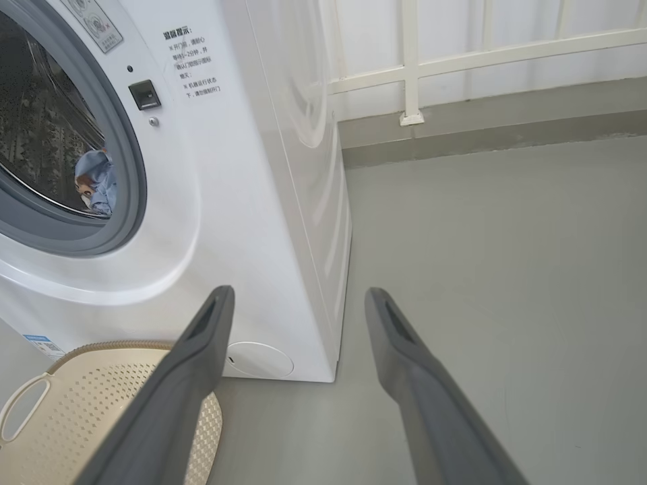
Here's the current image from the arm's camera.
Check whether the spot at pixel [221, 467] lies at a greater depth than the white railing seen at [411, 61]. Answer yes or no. no
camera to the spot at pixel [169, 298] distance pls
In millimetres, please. 404mm
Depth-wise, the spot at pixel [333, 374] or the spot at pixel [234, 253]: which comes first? the spot at pixel [234, 253]
